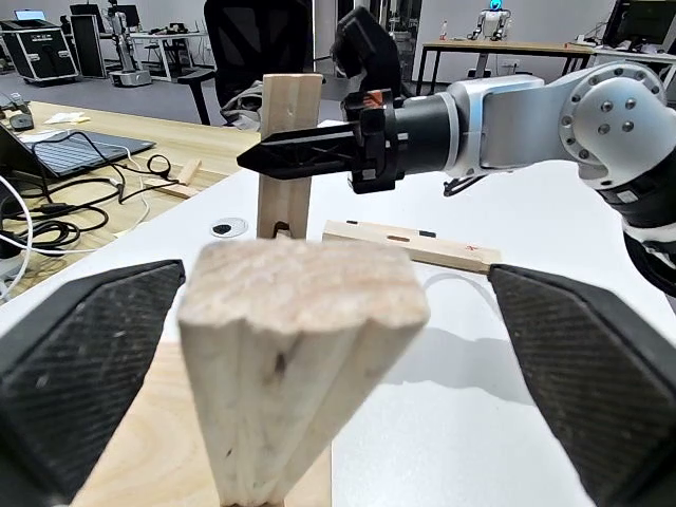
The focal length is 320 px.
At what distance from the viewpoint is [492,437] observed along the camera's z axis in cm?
25.1

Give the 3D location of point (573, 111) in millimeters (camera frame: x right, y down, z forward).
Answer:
(144, -91, 194)

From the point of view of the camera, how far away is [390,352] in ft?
0.22

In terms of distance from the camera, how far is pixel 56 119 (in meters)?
1.00

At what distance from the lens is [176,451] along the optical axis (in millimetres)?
211

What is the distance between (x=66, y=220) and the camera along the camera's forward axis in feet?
1.68

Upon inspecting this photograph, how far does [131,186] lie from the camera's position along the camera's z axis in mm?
615

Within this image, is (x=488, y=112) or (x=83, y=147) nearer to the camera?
(x=488, y=112)

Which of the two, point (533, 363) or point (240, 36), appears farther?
point (240, 36)

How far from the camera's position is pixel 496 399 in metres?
0.27

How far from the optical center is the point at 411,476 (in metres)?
0.23

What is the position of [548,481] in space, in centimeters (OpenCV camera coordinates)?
(15.2, 15.7, 22.8)

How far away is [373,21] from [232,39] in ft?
5.68

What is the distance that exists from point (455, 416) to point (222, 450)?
223mm

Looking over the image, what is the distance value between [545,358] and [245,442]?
8.2cm

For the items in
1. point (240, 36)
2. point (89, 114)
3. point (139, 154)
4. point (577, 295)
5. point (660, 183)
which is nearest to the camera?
point (577, 295)

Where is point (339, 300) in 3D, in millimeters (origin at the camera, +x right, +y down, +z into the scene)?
(1, 8, 66)

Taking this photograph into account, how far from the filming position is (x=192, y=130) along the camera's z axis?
927 millimetres

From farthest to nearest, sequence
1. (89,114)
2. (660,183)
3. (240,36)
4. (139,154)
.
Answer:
(240,36) > (89,114) > (139,154) > (660,183)

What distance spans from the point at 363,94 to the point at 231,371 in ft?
0.60

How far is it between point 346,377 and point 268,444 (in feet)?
0.14

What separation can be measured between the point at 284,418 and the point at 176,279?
46mm

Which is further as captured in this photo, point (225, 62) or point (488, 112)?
point (225, 62)
